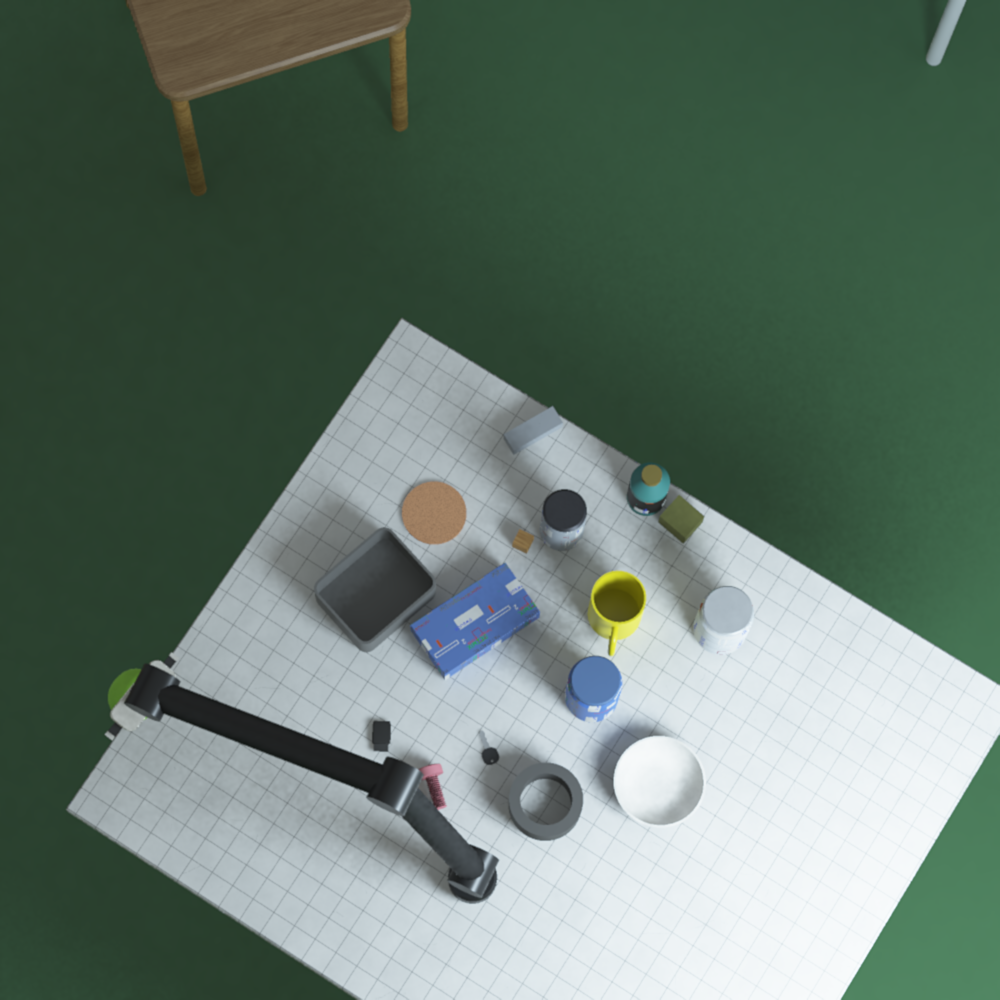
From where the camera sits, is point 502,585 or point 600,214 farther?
point 600,214

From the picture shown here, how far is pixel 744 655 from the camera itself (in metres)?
4.368

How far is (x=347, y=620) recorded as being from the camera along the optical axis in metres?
4.366

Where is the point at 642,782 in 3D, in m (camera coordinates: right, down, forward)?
(0.210, 0.417, 4.310)

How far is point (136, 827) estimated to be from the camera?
168.55 inches

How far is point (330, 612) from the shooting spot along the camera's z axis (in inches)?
170.26

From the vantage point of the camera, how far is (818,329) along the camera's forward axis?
5.166 metres

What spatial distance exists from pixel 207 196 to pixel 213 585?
0.713 metres

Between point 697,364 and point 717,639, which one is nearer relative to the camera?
point 717,639

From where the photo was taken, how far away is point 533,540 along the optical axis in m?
4.407

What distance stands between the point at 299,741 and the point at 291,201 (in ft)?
5.394

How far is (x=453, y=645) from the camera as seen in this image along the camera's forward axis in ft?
14.179

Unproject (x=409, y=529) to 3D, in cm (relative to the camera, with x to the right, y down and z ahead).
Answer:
(-13.7, 4.5, 440.3)

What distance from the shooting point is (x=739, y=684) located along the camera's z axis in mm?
4356

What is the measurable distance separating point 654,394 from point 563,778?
1.062m

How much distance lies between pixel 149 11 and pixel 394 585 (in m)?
1.104

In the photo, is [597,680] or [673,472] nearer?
[597,680]
